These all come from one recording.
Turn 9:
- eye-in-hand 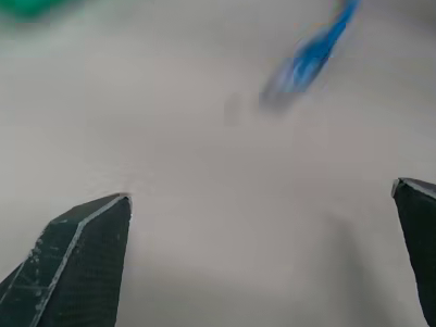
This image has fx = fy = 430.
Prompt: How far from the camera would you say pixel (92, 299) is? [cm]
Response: 7.6 centimetres

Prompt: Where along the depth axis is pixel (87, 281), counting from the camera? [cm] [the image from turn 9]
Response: 7.3 centimetres

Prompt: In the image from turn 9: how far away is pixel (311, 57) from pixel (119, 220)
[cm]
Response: 10.5 centimetres

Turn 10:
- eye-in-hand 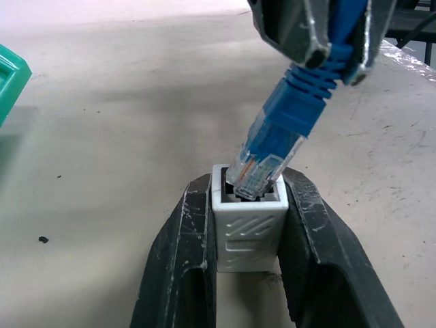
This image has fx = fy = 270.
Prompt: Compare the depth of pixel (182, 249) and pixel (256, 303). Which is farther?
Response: pixel (256, 303)

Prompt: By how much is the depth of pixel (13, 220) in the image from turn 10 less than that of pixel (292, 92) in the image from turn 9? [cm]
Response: 5.1 centimetres

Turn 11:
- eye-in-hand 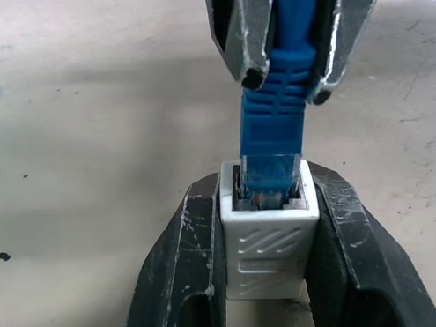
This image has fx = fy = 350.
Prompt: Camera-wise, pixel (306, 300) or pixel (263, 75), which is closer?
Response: pixel (263, 75)

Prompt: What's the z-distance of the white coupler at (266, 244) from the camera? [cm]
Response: 7.8 centimetres

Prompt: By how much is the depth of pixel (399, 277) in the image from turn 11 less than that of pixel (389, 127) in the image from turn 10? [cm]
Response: 8.2 centimetres

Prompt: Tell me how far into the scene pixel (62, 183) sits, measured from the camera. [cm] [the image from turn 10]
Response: 11.8 centimetres

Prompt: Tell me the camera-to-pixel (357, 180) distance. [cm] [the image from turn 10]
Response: 11.5 centimetres

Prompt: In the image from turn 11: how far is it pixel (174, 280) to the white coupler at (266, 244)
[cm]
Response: 2.5 centimetres

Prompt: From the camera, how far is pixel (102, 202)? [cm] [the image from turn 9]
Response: 9.1 centimetres

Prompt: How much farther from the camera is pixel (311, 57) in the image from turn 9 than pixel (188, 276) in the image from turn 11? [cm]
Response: 10.3 centimetres

